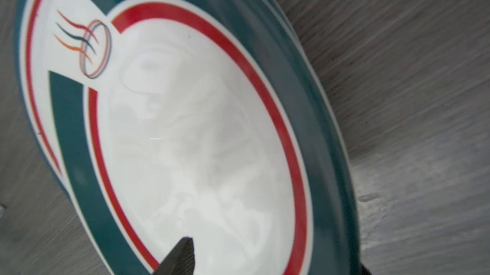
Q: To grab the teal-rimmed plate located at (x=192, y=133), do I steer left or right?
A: Left
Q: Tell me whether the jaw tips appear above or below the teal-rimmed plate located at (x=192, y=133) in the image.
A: Below
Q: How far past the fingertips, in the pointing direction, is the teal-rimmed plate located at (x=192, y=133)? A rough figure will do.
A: Approximately 4 centimeters
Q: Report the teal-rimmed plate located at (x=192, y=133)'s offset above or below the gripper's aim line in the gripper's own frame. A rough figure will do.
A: Up 3 centimeters
